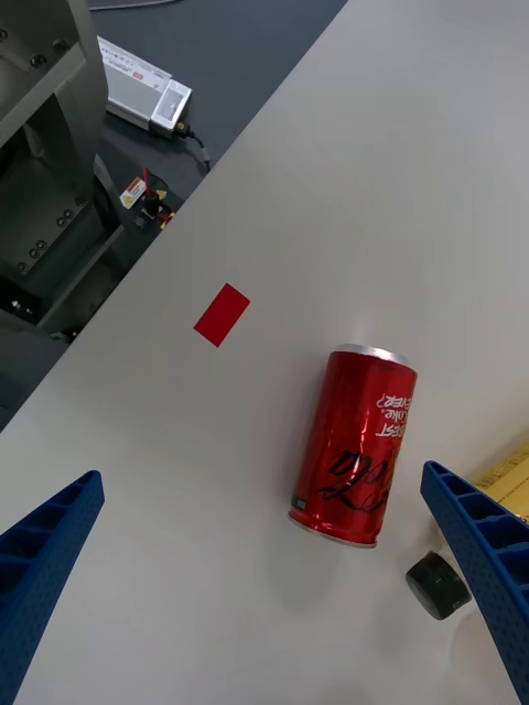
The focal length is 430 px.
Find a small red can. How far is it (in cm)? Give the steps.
Pixel: (346, 476)
Endpoints: (330, 536), (380, 349)
Size in the image = √((380 − 330)² + (536 − 349)²) = 194 px
True size ≈ 10.2 cm
Distance = focal length × true size ÷ size in the image = 430 × 10.2 ÷ 194 = 22.6 cm
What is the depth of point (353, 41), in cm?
30.4
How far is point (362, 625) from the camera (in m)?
0.277
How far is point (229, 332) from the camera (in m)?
0.267
